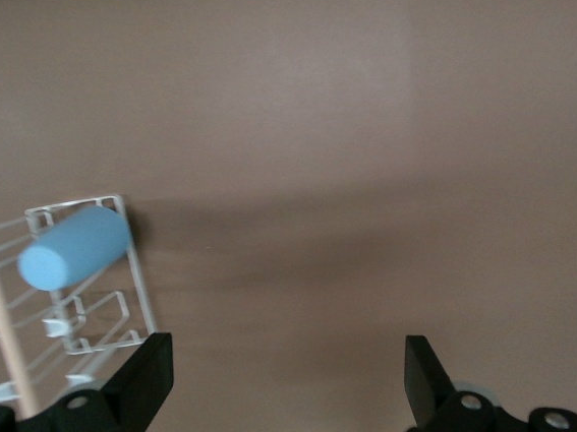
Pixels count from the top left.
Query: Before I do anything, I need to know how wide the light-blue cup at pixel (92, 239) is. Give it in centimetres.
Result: 7.1
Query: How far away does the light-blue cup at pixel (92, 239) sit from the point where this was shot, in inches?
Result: 18.9
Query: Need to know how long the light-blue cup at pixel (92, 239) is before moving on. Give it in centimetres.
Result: 14.7
